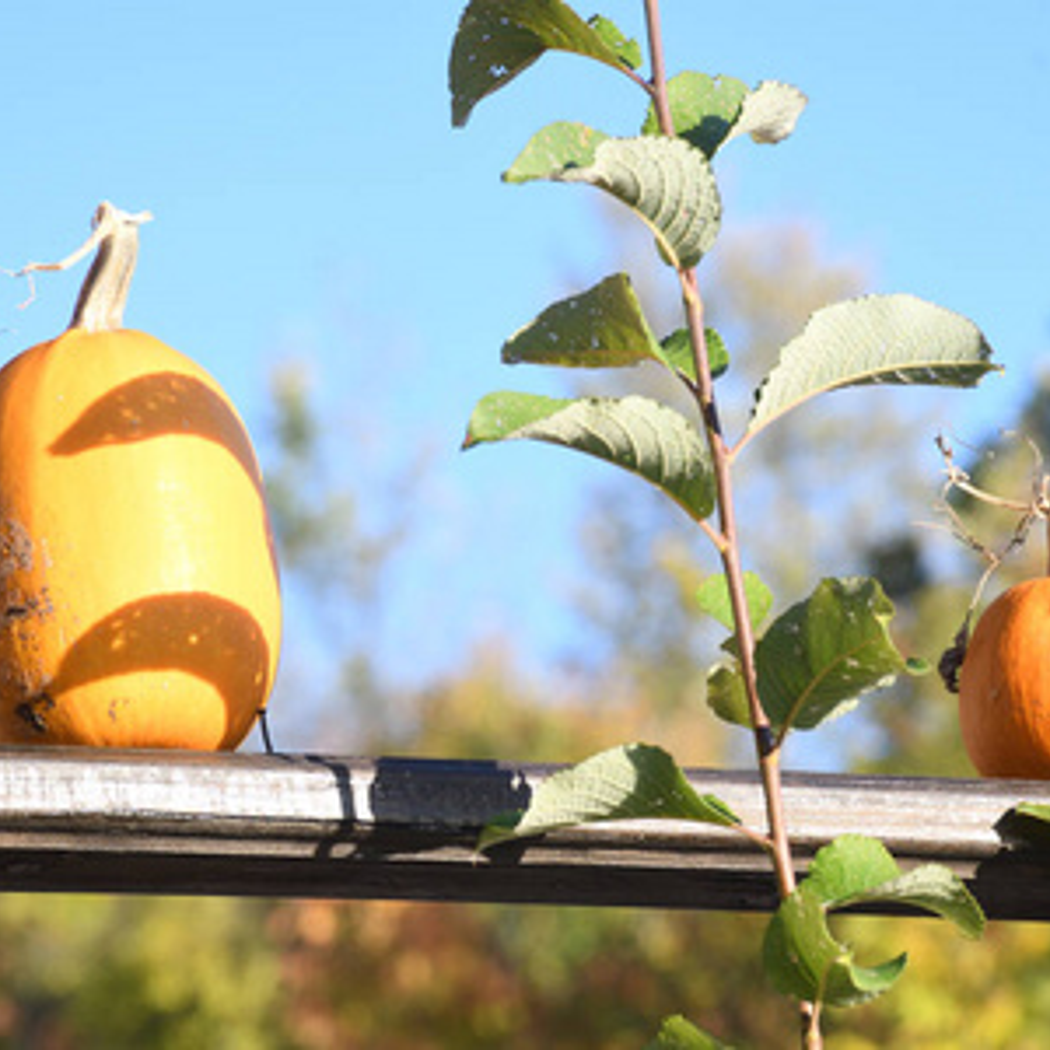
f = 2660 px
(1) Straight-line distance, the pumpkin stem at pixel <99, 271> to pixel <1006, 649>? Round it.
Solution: 48 centimeters
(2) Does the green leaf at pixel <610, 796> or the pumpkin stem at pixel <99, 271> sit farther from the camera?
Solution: the pumpkin stem
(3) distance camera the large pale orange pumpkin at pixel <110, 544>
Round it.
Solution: 118 centimeters
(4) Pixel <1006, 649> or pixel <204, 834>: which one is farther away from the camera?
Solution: pixel <1006, 649>
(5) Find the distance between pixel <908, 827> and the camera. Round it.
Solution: 111 centimeters
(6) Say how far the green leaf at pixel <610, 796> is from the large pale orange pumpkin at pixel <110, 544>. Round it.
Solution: 28 centimeters
